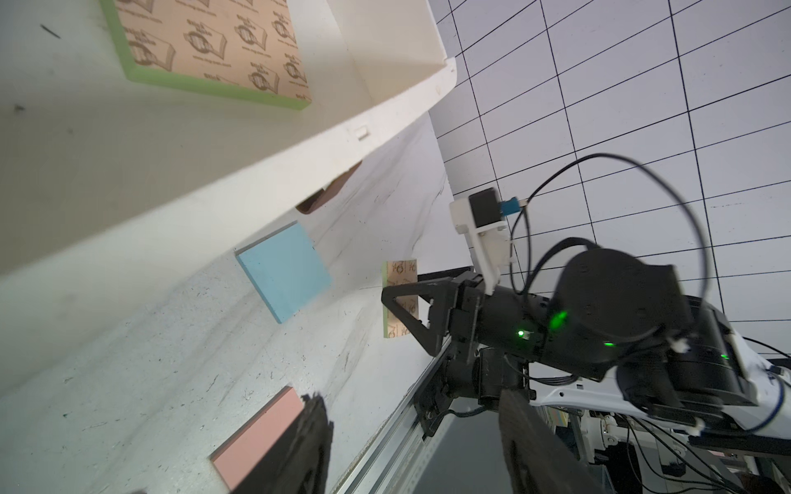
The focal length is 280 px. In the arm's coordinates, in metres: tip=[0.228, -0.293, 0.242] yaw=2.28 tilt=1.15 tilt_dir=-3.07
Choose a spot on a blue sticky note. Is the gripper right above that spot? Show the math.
Blue sticky note: pixel (281, 263)
Where the gripper would land: (184, 377)
Offset right in the picture ≈ 0.062 m
Offset up in the picture ≈ 0.103 m
Picture right, in the arm's axes = (cos(yaw), sin(yaw)) = (cos(2.28), sin(2.28)) = (-0.651, 0.759)
Picture up, in the arm's axes = (-sin(yaw), cos(yaw)) = (-0.759, -0.651)
Move = offset right × picture right + offset up × picture up = 0.062 × (-0.651, 0.759) + 0.103 × (-0.759, -0.651) = (-0.119, -0.020) m
Target = tip + move = (0.228, -0.293) + (-0.119, -0.020) = (0.109, -0.313) m
Distance to move = √((-0.119)² + (-0.020)²) = 0.121 m
Lined up (within 0.02 m)? 0.121 ≥ 0.02, so no
